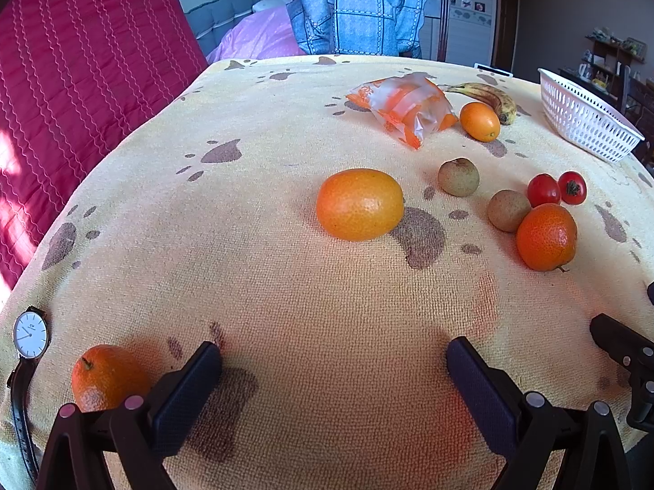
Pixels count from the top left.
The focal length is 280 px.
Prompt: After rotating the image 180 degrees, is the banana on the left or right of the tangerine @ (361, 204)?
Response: Left.

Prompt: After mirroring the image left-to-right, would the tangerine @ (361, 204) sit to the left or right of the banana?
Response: Right.

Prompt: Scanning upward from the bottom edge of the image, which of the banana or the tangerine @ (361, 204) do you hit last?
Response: The banana.

